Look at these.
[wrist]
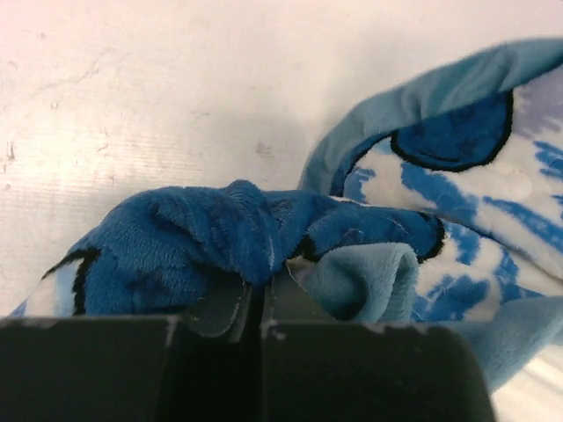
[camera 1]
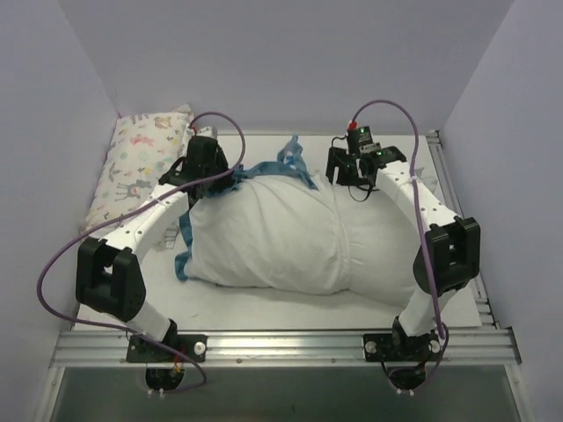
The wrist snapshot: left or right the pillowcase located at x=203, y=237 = left
